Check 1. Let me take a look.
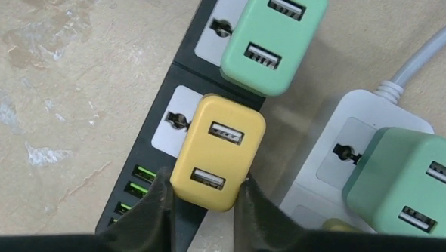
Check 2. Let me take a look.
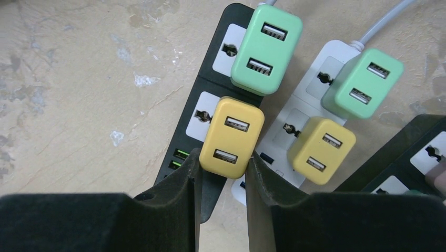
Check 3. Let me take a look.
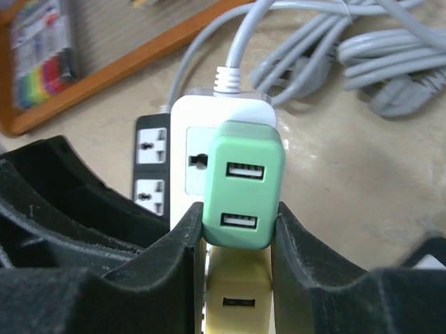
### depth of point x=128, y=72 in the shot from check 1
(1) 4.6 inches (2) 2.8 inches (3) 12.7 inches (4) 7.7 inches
(4)

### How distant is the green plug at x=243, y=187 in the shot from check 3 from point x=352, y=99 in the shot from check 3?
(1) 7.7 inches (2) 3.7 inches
(1)

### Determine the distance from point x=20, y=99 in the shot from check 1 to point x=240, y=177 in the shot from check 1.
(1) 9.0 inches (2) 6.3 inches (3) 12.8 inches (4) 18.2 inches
(2)

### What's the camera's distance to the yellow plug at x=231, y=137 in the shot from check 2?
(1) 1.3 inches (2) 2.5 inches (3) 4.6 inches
(3)

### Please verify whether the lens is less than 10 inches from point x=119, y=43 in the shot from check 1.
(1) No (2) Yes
(2)

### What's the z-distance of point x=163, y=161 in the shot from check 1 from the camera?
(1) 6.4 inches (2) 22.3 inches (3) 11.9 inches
(1)

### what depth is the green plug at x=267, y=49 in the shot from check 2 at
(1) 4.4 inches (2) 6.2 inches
(1)

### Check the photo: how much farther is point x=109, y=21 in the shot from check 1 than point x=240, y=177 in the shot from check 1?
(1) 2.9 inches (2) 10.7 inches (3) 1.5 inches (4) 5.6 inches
(1)

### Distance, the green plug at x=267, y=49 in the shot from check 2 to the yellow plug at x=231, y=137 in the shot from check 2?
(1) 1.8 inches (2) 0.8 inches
(1)

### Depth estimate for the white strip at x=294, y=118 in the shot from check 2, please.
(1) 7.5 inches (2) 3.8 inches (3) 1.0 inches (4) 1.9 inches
(1)

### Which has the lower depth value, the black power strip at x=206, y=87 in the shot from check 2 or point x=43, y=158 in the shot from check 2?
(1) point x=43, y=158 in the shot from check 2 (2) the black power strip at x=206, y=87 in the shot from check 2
(2)

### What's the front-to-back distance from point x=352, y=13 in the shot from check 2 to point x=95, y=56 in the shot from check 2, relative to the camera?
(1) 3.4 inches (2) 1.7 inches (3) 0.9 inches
(2)

